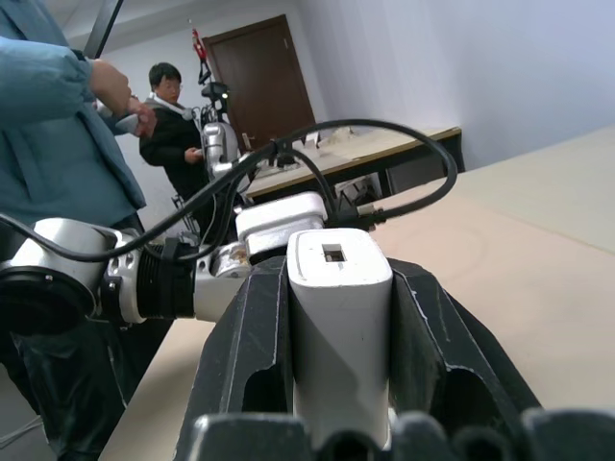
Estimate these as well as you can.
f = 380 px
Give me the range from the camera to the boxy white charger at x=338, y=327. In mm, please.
77 mm
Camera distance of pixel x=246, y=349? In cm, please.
6.1 cm
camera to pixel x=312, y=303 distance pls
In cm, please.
7.6 cm
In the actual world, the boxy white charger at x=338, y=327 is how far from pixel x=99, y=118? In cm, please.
98.7 cm
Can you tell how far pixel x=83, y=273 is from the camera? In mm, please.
271 mm
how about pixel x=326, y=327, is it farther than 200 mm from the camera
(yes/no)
no
